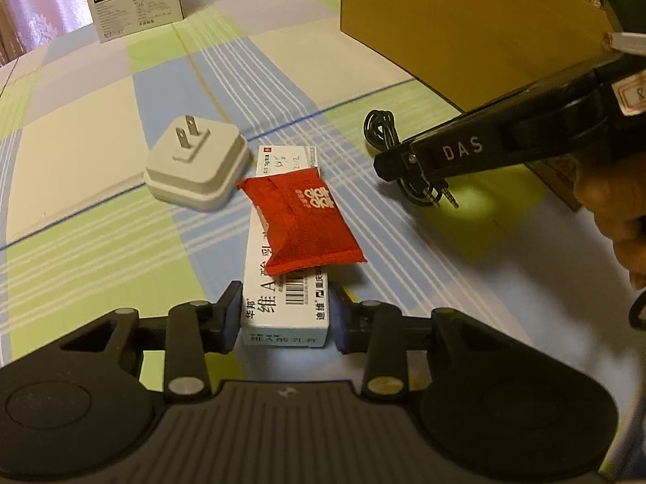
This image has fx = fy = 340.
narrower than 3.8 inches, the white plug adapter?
Yep
